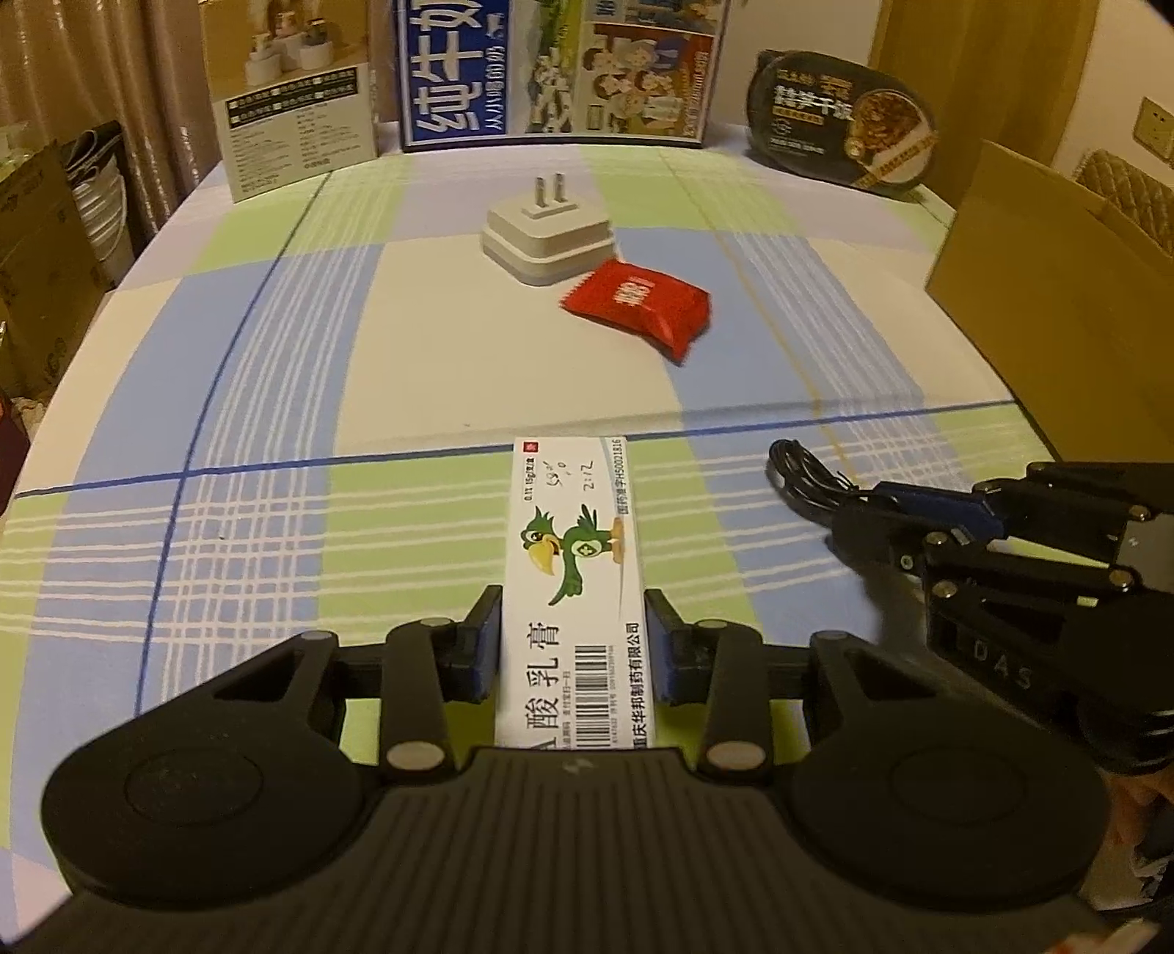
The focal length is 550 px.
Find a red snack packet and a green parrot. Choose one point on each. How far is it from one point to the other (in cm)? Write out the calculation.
Red snack packet: at (638, 304), depth ≈ 24.6 cm
Green parrot: at (573, 573), depth ≈ 14.8 cm
Offset across the image ≈ 10.9 cm
Depth offset = 24.6 − 14.8 = 9.8 cm
Straight-line distance = √(offset across the image² + depth offset²) = √(10.9² + 9.8²) = 14.7 cm
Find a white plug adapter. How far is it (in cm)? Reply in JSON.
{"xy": [547, 235], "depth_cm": 26.5}
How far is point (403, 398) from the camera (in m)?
0.225
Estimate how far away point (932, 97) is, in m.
0.497
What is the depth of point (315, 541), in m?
0.180
